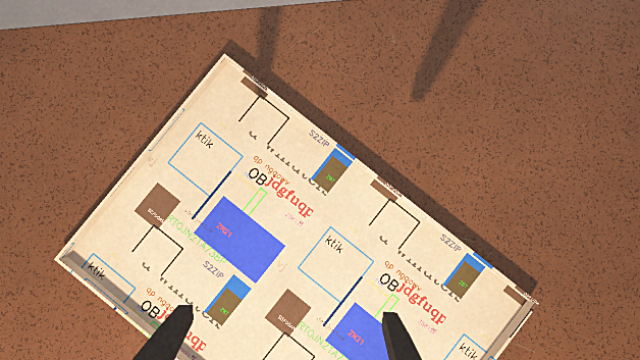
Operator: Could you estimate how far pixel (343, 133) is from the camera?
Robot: 281 millimetres
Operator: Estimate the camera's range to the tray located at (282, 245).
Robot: 274 millimetres
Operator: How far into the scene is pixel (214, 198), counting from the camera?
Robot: 276 millimetres
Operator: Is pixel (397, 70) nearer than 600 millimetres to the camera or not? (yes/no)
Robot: yes
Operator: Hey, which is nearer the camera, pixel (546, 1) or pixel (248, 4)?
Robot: pixel (546, 1)
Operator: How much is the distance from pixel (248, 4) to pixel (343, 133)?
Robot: 1009 millimetres
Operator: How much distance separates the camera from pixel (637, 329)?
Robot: 273 millimetres
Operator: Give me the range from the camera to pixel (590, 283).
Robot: 275 millimetres
